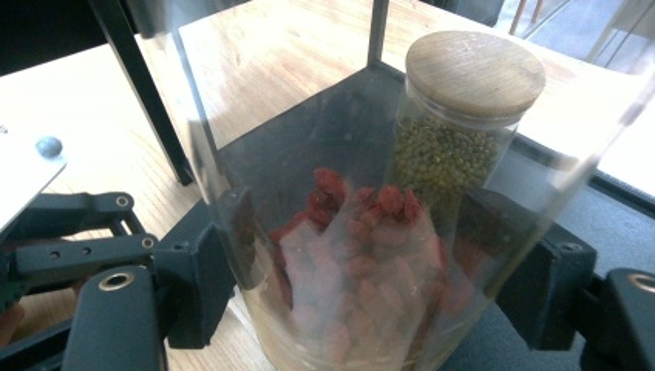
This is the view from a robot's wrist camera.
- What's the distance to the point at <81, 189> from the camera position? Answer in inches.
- ~9.2 inches
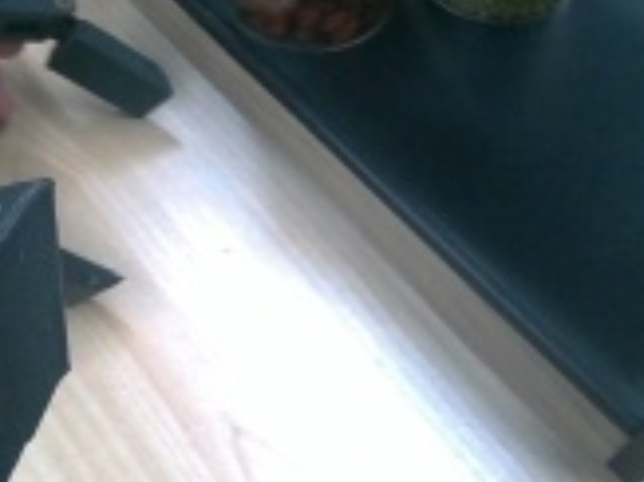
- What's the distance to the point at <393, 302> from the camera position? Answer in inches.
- ~10.8 inches
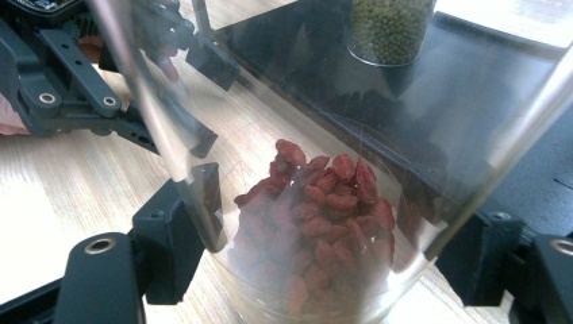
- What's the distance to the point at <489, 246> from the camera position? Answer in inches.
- ~2.6 inches
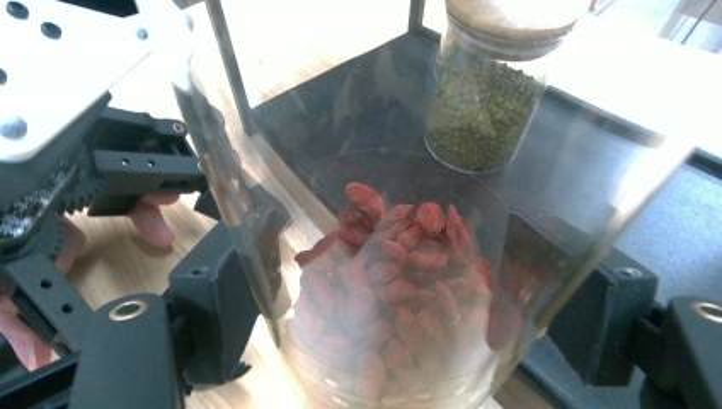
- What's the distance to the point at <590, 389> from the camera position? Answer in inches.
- ~5.5 inches
